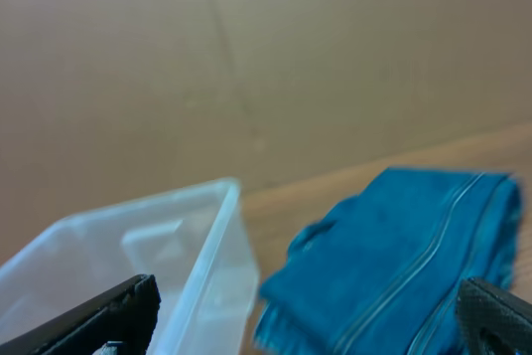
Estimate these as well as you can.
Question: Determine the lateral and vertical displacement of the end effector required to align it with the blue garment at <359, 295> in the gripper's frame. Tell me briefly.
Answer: Go 4.6 cm to the right and 14.4 cm down.

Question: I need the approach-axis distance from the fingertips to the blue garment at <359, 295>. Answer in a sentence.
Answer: The fingertips would come level with the blue garment at <359, 295> after a forward move of 14.3 cm.

